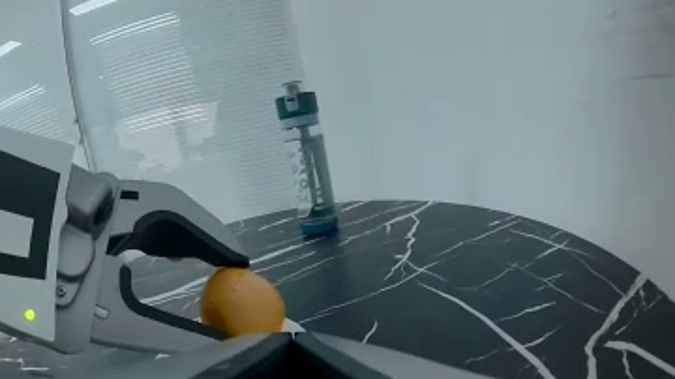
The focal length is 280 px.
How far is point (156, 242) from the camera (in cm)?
19.9
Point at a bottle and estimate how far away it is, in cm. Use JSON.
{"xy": [312, 166], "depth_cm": 46.4}
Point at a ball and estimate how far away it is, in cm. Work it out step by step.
Pixel: (242, 304)
Edge pixels: (201, 303), (284, 303)
Apparent size = 284 - 201 = 83 px
True size ≈ 6.2 cm
Distance = focal length × true size / apparent size = 280 × 6.2 / 83 = 20.9 cm
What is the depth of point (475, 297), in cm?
24.7
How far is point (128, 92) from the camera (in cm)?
115.9
